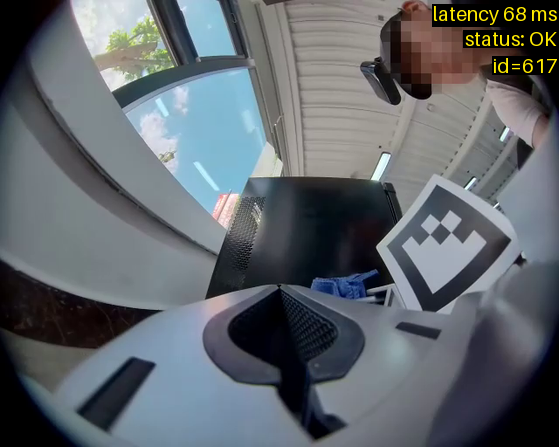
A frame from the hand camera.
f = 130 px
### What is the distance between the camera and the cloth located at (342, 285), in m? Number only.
0.153

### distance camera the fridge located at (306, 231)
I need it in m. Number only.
0.240

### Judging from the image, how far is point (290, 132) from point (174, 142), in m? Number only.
2.069

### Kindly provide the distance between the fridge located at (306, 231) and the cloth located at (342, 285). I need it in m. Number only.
0.114

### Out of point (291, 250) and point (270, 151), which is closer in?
point (291, 250)

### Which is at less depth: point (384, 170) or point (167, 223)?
point (167, 223)

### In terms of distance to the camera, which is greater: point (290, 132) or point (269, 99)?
point (290, 132)

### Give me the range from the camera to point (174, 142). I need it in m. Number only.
0.541

